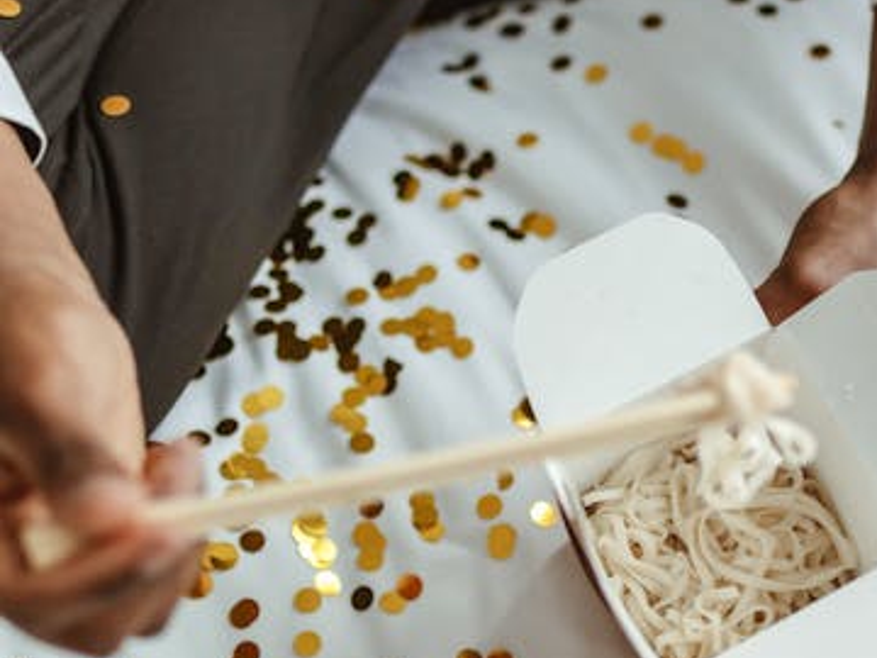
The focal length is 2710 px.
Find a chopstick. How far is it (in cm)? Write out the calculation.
Position in the image: (454, 456)
Edges: (30, 551), (790, 383)
Apparent size = sqrt((790 - 30)^2 + (551 - 383)^2) = 778 px
Actual size ≈ 22.9 cm
Distance from the camera = focal length * actual size / apparent size = 2710 * 22.9 / 778 = 79.8 cm
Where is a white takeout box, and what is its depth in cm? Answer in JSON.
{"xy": [873, 454], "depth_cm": 97.5}
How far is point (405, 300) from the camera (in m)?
1.18
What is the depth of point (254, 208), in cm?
115.3
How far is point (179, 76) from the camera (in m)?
1.14
